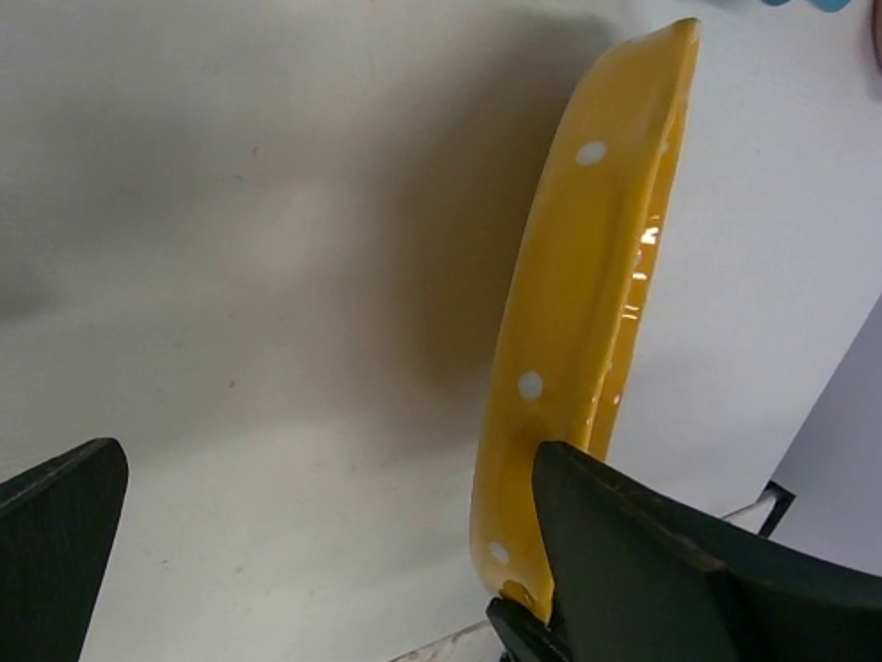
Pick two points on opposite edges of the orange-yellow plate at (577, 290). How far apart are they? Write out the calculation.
Actual size ≈ 15.4 cm
Opposite edges: (500, 613), (640, 39)
Size in pixels = √((640 - 500)² + (613 - 39)²) = 591 px
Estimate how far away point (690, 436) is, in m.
0.473
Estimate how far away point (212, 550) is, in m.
0.257
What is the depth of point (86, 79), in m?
0.154
